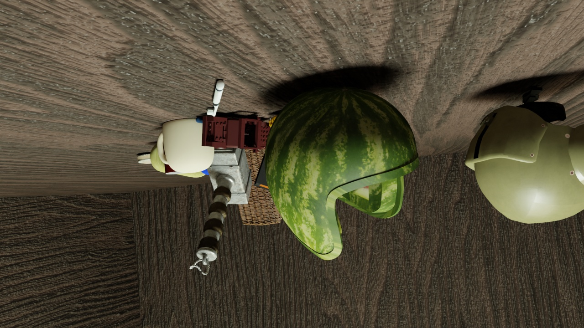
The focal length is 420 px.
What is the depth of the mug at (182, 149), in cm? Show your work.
Edge pixels: (157, 148), (213, 148)
Physical size parallel to the image plane: about 11.3 cm
Apparent size = 213 - 157 = 56 px
Depth = focal length * physical size / apparent size = 420 * 11.3 / 56 = 84.8 cm
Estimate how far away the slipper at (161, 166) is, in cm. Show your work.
Edge pixels: (152, 148), (201, 176)
Physical size parallel to the image plane: about 15.0 cm
Apparent size = sqrt((201 - 152)^2 + (176 - 148)^2) = 56 px
Depth = focal length * physical size / apparent size = 420 * 15.0 / 56 = 112.5 cm
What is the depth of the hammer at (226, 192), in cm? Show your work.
Edge pixels: (231, 148), (206, 275)
Physical size parallel to the image plane: about 27.4 cm
Apparent size = sqrt((231 - 206)^2 + (275 - 148)^2) = 129 px
Depth = focal length * physical size / apparent size = 420 * 27.4 / 129 = 89.2 cm
